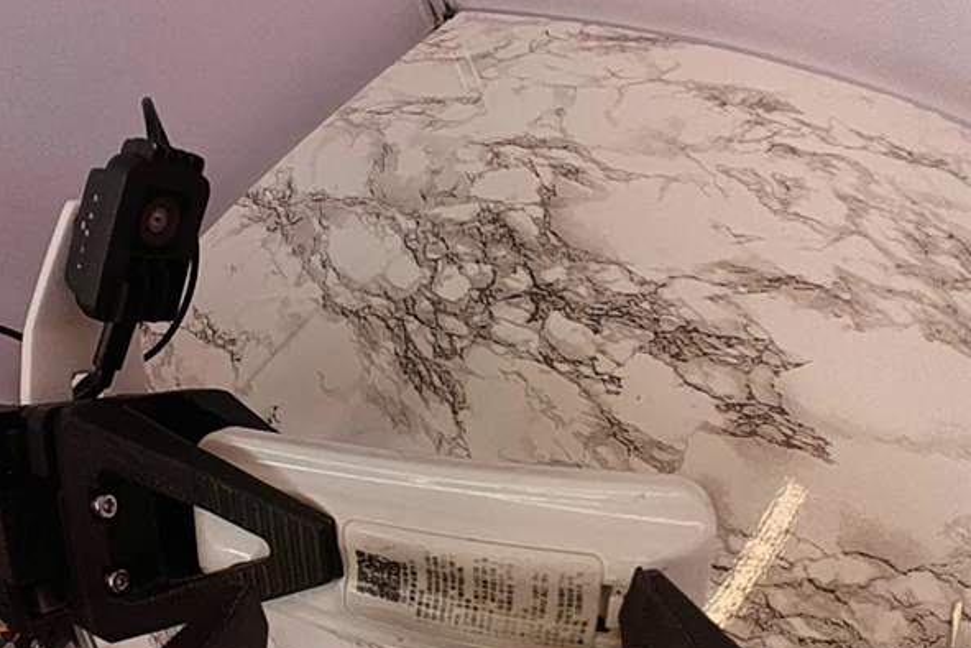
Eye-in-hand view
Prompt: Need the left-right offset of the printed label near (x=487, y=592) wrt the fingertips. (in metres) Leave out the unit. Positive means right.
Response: +0.009

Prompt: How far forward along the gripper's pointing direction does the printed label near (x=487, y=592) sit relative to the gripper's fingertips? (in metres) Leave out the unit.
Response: 0.010

